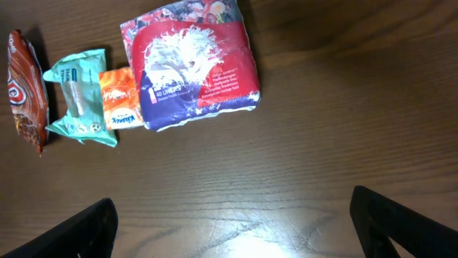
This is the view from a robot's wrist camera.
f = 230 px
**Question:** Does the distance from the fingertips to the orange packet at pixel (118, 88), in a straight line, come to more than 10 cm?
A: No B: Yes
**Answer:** B

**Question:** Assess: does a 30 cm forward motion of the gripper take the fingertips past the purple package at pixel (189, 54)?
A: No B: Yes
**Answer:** B

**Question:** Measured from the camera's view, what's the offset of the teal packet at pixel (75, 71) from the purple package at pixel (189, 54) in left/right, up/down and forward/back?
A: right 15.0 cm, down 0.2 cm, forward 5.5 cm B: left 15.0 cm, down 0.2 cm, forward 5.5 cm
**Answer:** B

